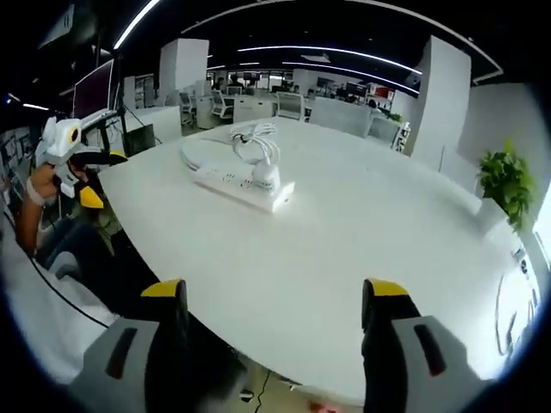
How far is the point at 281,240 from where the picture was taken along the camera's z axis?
0.27 m

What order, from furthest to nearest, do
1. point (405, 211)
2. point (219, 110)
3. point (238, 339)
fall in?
point (219, 110), point (405, 211), point (238, 339)

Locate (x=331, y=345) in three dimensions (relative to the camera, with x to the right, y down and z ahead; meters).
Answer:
(0.060, 0.149, 0.144)

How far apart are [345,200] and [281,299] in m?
0.27

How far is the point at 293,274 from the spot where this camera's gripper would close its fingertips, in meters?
0.10

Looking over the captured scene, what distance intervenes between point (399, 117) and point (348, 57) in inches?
86.69

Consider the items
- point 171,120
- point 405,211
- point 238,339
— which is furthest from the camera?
point 171,120

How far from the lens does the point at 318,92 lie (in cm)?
437.7

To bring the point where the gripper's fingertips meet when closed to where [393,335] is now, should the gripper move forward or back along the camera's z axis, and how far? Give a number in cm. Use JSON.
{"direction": "back", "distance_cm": 8.1}

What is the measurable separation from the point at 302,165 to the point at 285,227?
0.26 metres

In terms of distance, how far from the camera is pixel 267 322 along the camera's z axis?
6.55 inches

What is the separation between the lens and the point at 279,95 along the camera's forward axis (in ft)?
7.90

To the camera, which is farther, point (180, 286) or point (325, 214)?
point (325, 214)

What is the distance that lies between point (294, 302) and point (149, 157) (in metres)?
0.60

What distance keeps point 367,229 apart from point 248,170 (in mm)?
268

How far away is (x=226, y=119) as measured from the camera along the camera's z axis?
328.6cm

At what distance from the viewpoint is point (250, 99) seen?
106.70 inches

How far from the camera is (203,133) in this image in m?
0.72

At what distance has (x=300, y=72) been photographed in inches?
166.47

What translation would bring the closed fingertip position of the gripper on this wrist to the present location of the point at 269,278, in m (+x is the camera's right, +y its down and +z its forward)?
(-0.018, 0.035, 0.086)

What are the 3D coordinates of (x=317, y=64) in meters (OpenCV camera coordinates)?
(1.222, -4.037, 3.933)

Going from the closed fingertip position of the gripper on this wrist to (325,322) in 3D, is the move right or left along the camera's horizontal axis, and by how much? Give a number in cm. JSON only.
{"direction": "right", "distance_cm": 4.5}

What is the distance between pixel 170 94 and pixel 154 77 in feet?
3.94

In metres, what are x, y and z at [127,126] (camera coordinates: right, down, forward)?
(-1.548, -0.831, 1.321)

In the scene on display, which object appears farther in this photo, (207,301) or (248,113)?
(248,113)

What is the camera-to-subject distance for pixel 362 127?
1.13 meters

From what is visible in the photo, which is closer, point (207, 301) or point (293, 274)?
point (207, 301)
